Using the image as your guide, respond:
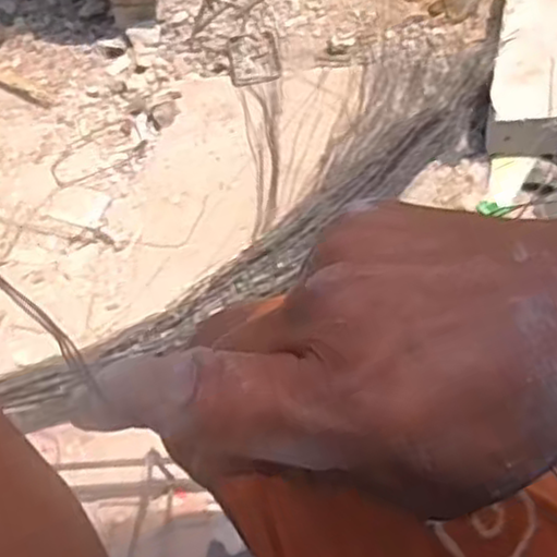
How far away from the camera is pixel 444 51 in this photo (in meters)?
1.04

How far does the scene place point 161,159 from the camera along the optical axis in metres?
1.04

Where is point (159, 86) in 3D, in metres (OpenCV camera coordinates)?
(-0.171, -0.280, 1.107)

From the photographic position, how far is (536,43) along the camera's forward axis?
93.1 cm

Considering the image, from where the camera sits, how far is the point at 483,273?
20.2cm

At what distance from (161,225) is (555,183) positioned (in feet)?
1.61

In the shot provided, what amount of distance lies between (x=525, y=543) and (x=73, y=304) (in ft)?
2.23

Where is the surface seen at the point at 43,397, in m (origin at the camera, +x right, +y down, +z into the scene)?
(-0.225, 0.111, 0.790)

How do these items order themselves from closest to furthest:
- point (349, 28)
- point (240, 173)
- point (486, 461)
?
point (486, 461)
point (240, 173)
point (349, 28)

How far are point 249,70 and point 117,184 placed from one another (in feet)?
0.81

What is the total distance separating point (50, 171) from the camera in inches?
41.64

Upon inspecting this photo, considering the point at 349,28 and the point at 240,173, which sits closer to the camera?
the point at 240,173

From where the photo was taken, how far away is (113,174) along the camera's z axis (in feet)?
3.42

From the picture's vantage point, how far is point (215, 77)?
1.08 metres

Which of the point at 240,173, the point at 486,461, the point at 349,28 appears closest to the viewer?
the point at 486,461

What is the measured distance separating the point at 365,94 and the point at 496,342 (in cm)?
87.8

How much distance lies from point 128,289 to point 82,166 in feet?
0.71

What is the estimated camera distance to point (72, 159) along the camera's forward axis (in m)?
1.07

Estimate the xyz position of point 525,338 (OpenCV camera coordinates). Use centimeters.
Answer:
(6.3, 1.5, 19.3)

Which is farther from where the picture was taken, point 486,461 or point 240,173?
point 240,173

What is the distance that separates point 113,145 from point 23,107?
16.1cm

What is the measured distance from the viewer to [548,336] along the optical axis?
194 millimetres
